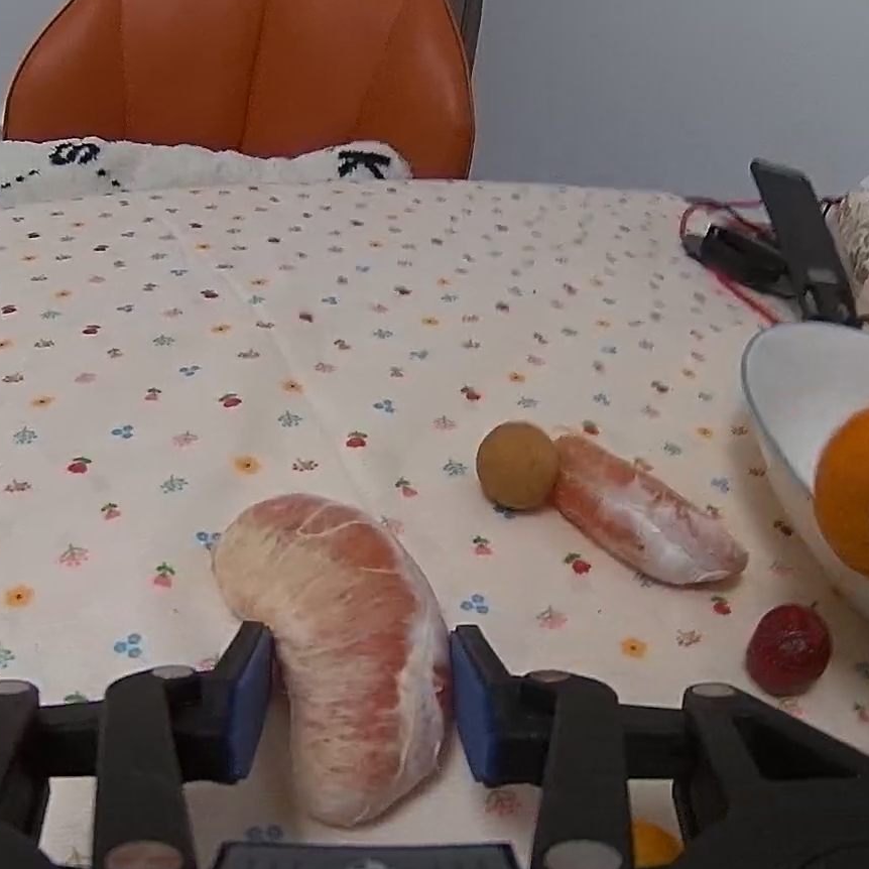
[request] Is the brown fruit at (516, 466) under 1.4 cm wide? Yes or no?
[reply] no
[request] To reach the brown fruit at (516, 466), which way would the peeled pomelo segment at (347, 637) need to slide across the image, right or left?
[reply] right
[request] The brown fruit at (516, 466) doesn't move. Which way, right or left, does the red fruit at (786, 648) need to travel in the image to reach it?
[reply] left
[request] The peeled pomelo segment at (347, 637) doesn't move, so does the brown fruit at (516, 466) have to travel farther from the camera or closer to the camera to get to it?
[reply] closer
